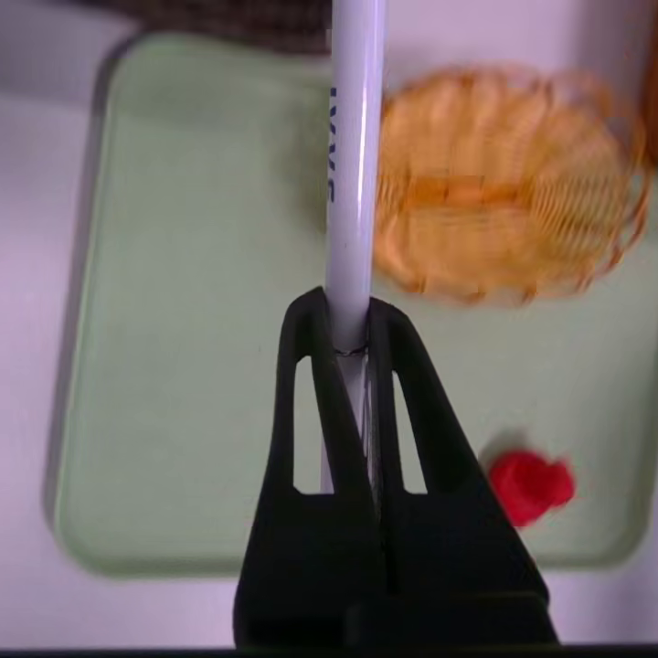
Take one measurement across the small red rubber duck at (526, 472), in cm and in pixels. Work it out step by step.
Physical size ≈ 3.9 cm
Opposite edges: (514, 450), (548, 510)
Apparent size = √((548 − 514)² + (510 − 450)²) = 69 px
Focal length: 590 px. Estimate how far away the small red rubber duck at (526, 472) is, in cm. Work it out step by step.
Distance = focal length × physical size / apparent size = 590 × 3.9 / 69 = 33.3 cm
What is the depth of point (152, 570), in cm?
30.6
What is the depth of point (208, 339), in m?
0.31
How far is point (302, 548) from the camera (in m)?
0.08
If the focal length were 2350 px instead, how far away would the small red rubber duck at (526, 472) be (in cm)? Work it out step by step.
Distance = focal length × physical size / apparent size = 2350 × 3.9 / 69 = 132.8 cm
